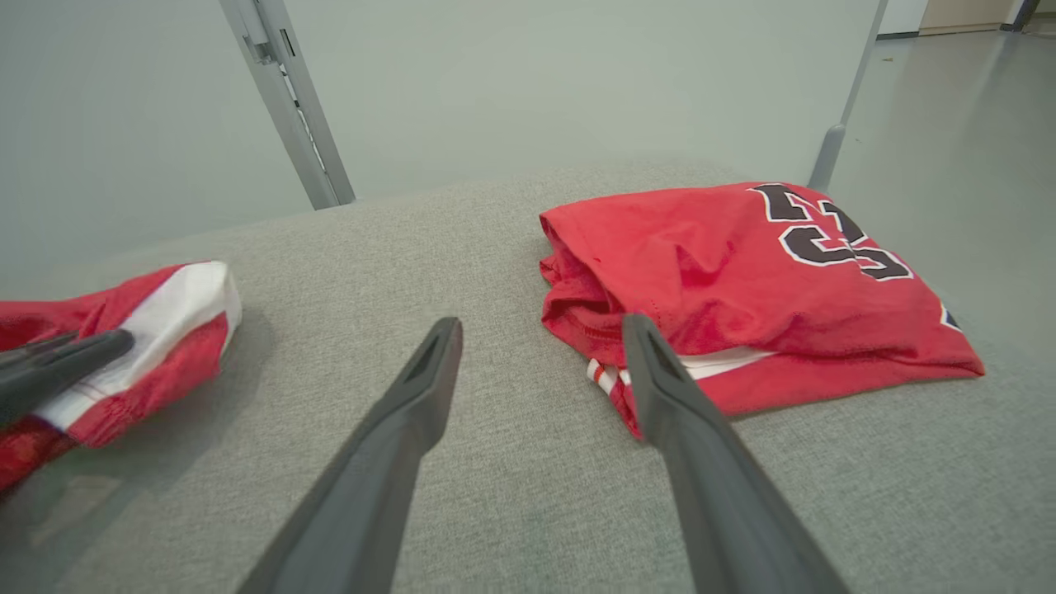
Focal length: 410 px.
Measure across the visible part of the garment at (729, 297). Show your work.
Physical size: about 21.0 cm
Edge pixels: (549, 329), (907, 266)
Size in pixels = sqrt((907 - 549)^2 + (329 - 266)^2) = 364 px
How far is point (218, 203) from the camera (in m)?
0.646
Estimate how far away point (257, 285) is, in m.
0.283
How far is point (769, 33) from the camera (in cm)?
67.2
